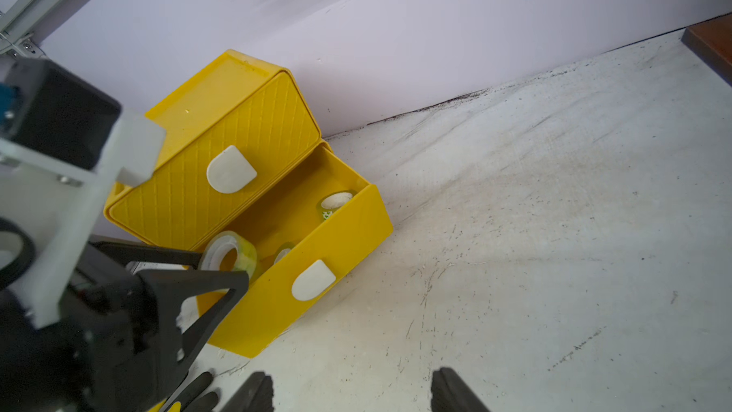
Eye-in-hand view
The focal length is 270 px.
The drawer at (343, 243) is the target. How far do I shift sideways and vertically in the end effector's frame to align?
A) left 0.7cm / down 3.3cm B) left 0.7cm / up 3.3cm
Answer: A) left 0.7cm / down 3.3cm
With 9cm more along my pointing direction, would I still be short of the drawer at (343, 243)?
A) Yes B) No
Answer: A) Yes
